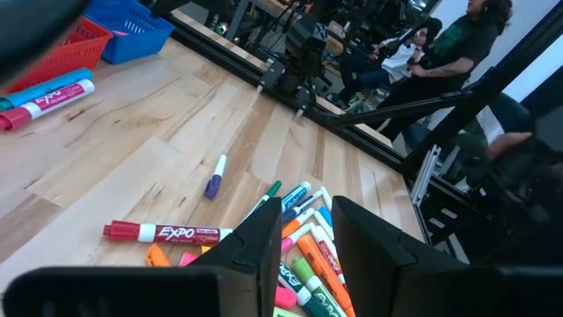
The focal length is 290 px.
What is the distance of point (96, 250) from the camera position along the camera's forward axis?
0.244 metres

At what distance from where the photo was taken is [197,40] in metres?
0.653

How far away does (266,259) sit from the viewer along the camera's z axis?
6.7cm

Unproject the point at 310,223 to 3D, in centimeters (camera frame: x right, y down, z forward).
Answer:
(3.8, 8.7, 40.1)

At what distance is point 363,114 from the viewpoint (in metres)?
0.667

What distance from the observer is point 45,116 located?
315 mm

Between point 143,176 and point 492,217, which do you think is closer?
point 143,176

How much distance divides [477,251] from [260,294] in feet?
9.724

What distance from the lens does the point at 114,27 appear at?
0.527m

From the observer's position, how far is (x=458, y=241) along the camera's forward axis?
2.630 m

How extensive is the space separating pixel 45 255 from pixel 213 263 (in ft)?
0.802

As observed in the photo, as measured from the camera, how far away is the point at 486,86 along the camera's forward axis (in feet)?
1.931

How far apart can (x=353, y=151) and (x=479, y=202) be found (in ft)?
1.277

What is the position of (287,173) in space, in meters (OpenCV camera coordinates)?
(0.006, 0.021, 0.472)

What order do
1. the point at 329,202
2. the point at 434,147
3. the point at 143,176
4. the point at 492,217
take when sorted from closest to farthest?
1. the point at 143,176
2. the point at 329,202
3. the point at 434,147
4. the point at 492,217

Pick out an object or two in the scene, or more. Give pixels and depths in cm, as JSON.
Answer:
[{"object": "red marker", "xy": [163, 233], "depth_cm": 26.9}]

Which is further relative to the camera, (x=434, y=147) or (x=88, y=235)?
(x=434, y=147)

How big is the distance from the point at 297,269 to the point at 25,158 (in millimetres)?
298
